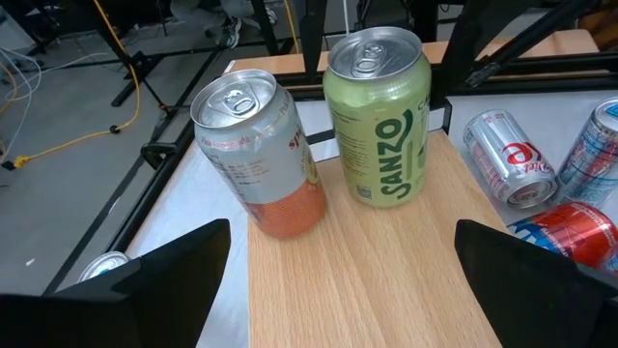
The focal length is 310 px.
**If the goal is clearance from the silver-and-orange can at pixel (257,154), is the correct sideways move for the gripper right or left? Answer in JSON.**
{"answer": "right"}

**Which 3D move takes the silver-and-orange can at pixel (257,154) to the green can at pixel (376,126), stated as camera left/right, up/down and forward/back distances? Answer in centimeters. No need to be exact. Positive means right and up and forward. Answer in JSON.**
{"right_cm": 7, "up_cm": 2, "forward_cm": 0}

